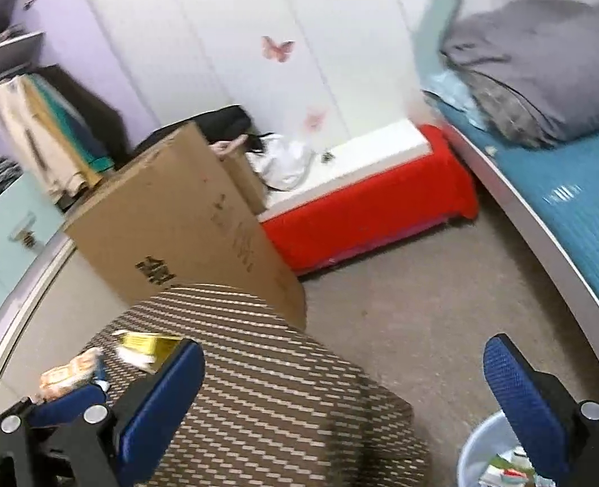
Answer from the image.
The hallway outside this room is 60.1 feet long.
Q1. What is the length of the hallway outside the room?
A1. 60.1 feet

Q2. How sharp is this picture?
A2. It is somewhat soft and blurry, especially in the background.

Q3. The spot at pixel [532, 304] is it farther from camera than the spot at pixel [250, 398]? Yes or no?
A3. yes

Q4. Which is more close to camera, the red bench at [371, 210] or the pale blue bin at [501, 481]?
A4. pale blue bin

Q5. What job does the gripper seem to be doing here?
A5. Possibly putting trash in a bin

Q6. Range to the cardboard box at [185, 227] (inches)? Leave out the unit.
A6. 35.5

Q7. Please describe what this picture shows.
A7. A gripper with blue-padded fingers is over a patterned brown surface with some wrappers on it, in a room with a large cardboard box, a red and white bench-like piece, a bed with blue bedding and a round bin on the floor.

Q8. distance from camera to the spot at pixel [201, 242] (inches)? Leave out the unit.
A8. 36.8

